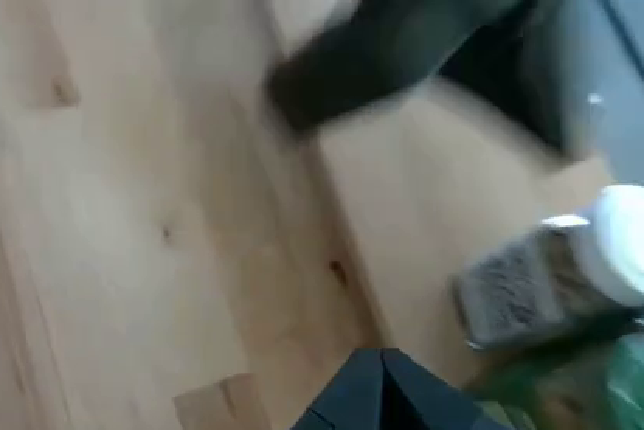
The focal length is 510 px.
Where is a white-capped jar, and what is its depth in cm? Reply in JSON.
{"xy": [609, 261], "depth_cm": 17.9}
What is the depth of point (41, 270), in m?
0.26
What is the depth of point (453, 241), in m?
0.29
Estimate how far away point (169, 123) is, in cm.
30.8
